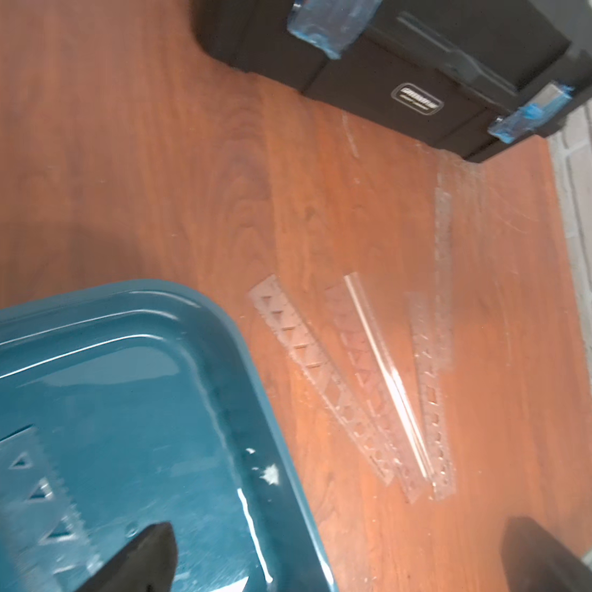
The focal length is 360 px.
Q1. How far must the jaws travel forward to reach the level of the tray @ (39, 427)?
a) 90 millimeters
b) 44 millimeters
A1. a) 90 millimeters

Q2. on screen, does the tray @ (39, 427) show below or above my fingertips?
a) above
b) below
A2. a) above

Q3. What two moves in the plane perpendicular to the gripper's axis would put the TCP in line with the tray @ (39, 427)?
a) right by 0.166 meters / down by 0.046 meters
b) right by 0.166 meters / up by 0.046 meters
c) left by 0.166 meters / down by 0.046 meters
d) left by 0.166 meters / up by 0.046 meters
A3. c) left by 0.166 meters / down by 0.046 meters

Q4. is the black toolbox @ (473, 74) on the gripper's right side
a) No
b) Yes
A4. b) Yes

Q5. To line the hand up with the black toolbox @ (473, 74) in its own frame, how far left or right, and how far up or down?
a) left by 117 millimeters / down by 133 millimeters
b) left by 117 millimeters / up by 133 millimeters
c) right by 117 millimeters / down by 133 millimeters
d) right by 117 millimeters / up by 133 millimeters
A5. d) right by 117 millimeters / up by 133 millimeters

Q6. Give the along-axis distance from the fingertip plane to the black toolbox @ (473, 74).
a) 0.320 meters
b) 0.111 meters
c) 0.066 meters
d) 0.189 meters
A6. a) 0.320 meters

